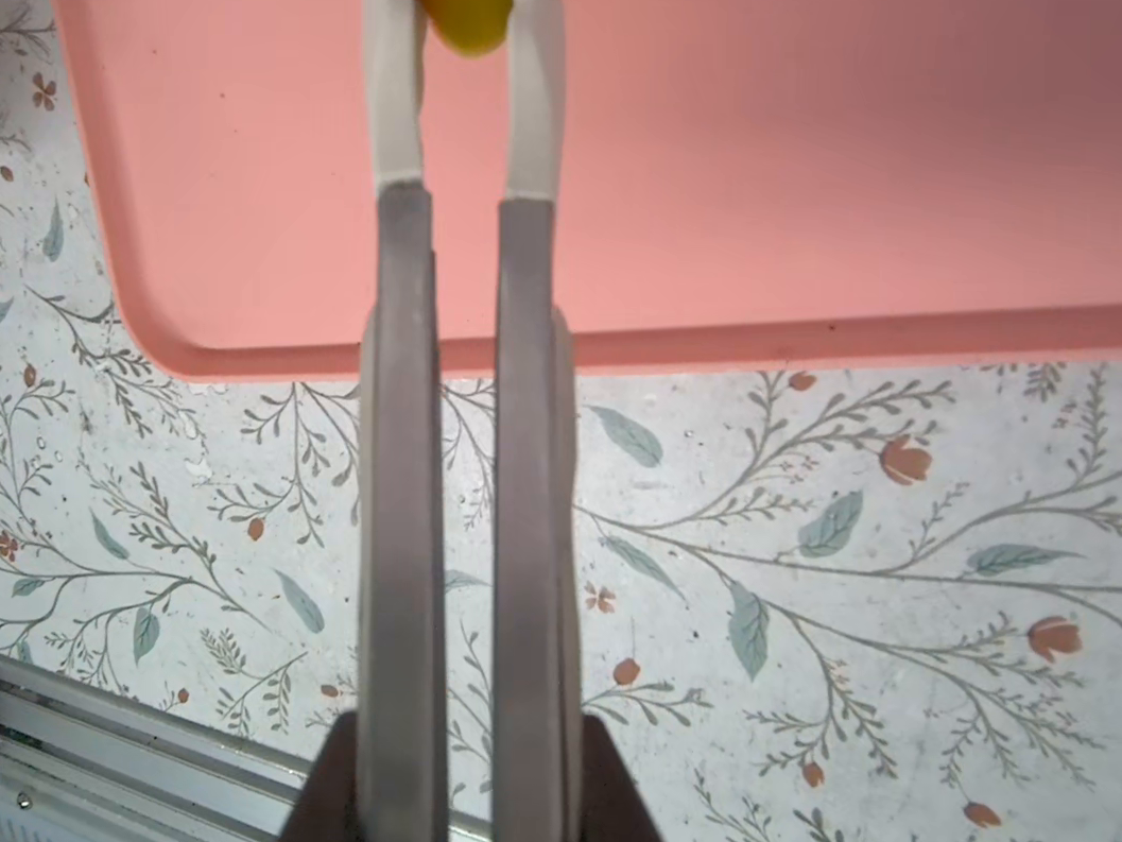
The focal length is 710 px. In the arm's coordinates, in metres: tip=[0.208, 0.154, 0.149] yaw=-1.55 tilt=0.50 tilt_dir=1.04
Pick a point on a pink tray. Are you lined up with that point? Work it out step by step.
Pink tray: pixel (1006, 59)
Going straight down, the gripper lands at: (655, 430)
Gap right in the picture ~ 0.075 m
Gap up in the picture ~ 0.094 m
Picture right, in the arm's axes = (cos(yaw), sin(yaw)) = (cos(-1.55), sin(-1.55)) = (0.021, -1.000)
Picture up, in the arm's axes = (-sin(yaw), cos(yaw)) = (1.000, 0.021)
Move = gap right * picture right + gap up * picture up = 0.075 * (0.021, -1.000) + 0.094 * (1.000, 0.021) = (0.096, -0.073) m
Target = tip + move = (0.208, 0.154) + (0.096, -0.073) = (0.304, 0.081) m
Distance to move = sqrt(0.096**2 + (-0.073)**2) = 0.121 m
Lined up (within 0.02 m)? 0.121 >= 0.02, so no
